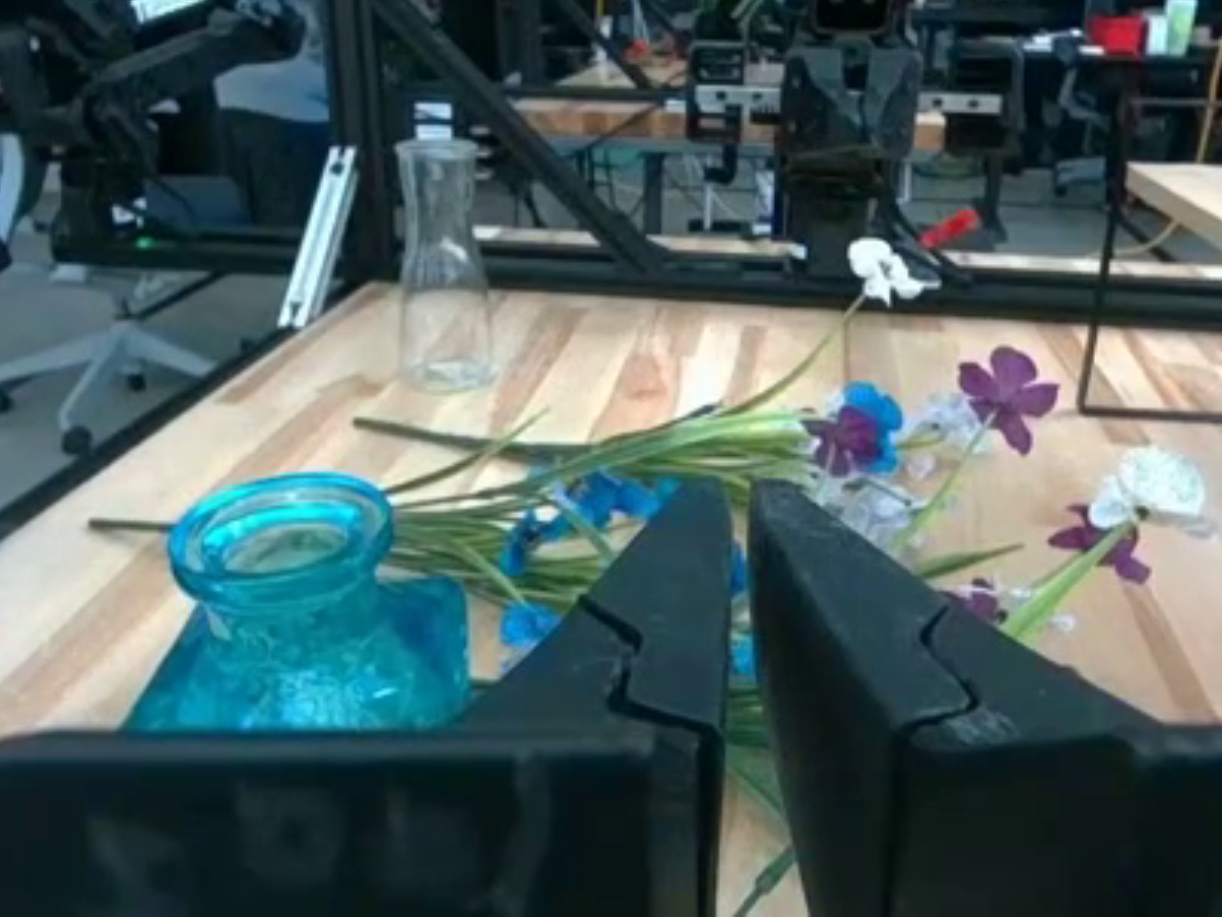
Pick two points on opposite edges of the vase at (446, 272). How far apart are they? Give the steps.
Actual size ≈ 14.5 cm
Edges: (444, 141), (448, 387)
Size in the image = √((448 − 444)² + (387 − 141)²) = 246 px
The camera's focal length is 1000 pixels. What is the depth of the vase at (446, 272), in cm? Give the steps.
Distance = focal length × actual size ÷ size in the image = 1000 × 14.5 ÷ 246 = 58.9 cm
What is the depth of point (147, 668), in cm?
35.6
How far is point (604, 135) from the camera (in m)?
1.663
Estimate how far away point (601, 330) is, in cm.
69.4
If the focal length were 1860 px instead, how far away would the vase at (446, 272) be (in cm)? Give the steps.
Distance = focal length × actual size ÷ size in the image = 1860 × 14.5 ÷ 246 = 109.6 cm
